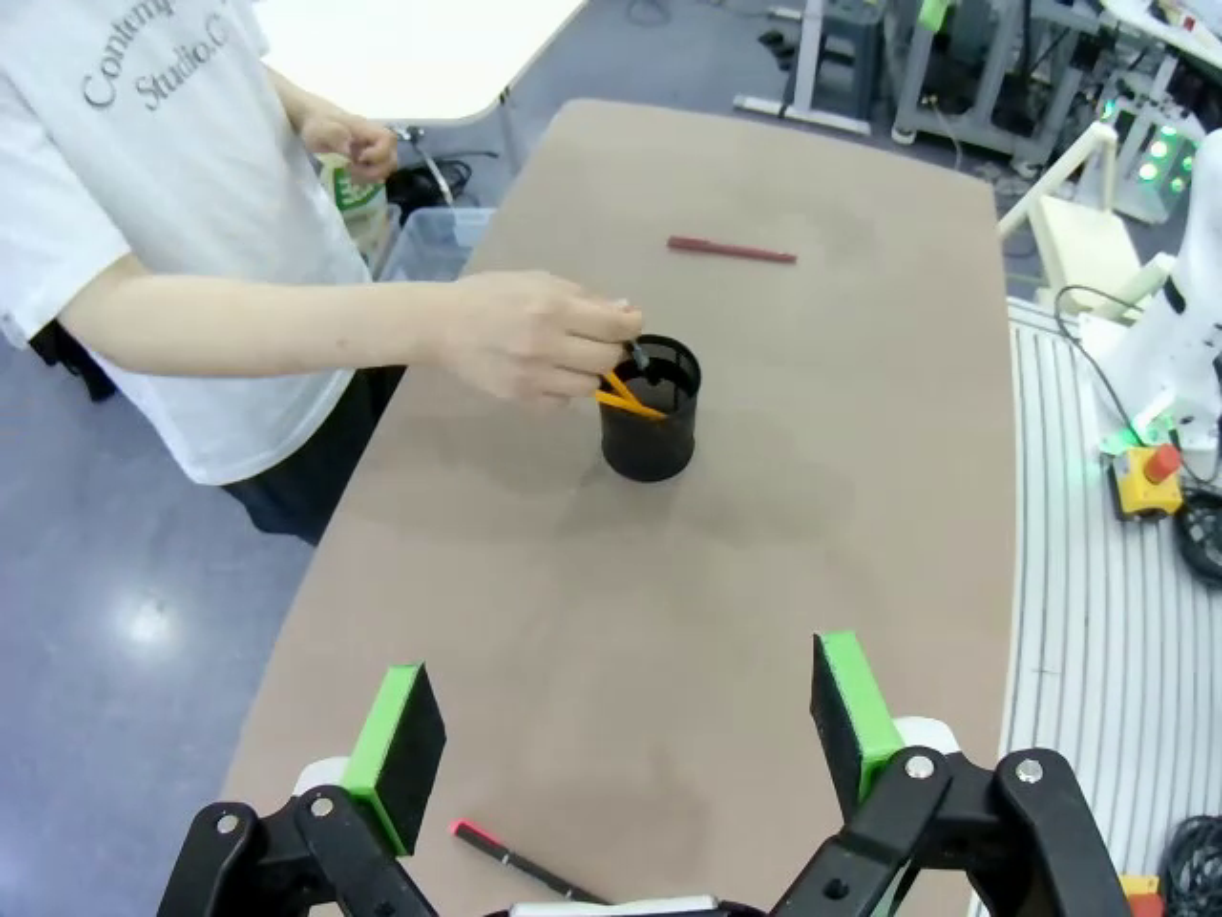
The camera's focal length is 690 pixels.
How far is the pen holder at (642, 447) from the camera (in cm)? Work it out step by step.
Actual size ≈ 12.2 cm
Opposite edges: (642, 481), (655, 336)
Apparent size = sqrt((655 - 642)^2 + (481 - 336)^2) = 146 px
Depth = focal length * actual size / apparent size = 690 * 12.2 / 146 = 57.7 cm
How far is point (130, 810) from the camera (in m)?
1.279
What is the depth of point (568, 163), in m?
0.810
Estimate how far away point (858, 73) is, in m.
2.188
